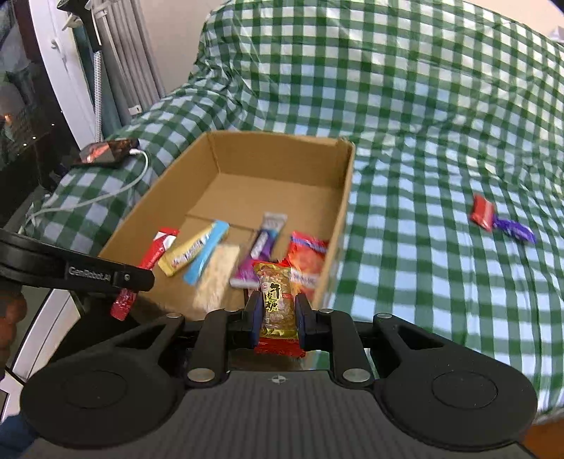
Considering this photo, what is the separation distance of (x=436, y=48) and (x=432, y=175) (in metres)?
0.340

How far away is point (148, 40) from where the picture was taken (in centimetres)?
77.9

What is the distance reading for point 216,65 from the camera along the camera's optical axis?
635 millimetres

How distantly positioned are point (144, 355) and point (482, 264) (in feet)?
1.608

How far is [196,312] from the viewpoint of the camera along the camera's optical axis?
1.028 feet

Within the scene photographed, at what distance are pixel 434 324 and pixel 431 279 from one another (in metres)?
0.077

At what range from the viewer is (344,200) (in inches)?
12.23

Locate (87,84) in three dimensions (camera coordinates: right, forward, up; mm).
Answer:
(-730, 680, 578)

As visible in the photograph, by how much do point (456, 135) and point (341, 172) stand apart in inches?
15.57

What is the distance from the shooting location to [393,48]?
48.5 centimetres

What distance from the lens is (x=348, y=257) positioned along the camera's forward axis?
408 millimetres

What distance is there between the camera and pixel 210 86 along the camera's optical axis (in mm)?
615

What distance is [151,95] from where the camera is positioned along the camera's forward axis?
90.5 cm

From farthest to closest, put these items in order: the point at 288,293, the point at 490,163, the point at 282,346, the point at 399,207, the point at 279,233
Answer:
1. the point at 490,163
2. the point at 399,207
3. the point at 279,233
4. the point at 288,293
5. the point at 282,346

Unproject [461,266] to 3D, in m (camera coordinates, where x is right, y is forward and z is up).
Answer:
(0.305, 0.363, -0.050)

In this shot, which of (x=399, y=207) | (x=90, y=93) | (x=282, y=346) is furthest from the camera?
(x=90, y=93)

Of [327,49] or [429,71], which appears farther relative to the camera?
[327,49]

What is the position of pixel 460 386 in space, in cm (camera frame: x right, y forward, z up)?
(4.3, 4.3, -3.5)

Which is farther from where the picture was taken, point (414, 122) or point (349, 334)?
point (414, 122)

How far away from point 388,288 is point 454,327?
0.119 meters

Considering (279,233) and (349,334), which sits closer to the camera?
(349,334)

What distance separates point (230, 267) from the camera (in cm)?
35.2

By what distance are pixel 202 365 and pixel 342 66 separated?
0.709m
